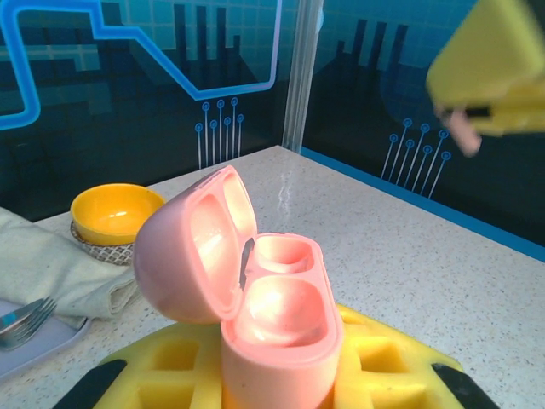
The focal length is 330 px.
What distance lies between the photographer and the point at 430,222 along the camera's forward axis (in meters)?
0.59

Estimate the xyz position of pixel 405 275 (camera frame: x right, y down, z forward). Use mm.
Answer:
(188, 101, 465)

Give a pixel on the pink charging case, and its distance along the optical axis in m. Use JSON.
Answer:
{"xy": [266, 300], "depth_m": 0.069}

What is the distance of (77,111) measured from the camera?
0.48m

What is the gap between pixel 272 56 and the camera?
719 mm

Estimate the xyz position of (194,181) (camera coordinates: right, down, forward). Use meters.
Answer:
(-0.151, -0.044, 0.642)

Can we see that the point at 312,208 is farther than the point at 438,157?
No

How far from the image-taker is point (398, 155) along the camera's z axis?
2.302 ft

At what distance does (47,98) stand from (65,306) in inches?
11.24

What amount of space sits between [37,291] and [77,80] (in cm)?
29.0

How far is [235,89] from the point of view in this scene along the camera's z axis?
0.68 m

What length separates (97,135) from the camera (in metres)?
0.52

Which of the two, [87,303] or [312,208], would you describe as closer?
[87,303]

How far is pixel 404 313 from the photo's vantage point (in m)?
0.41

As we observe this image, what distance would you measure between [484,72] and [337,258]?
15.55 inches

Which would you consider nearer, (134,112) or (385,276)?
(385,276)

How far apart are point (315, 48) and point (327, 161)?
0.26 meters

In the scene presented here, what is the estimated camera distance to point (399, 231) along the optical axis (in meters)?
0.56
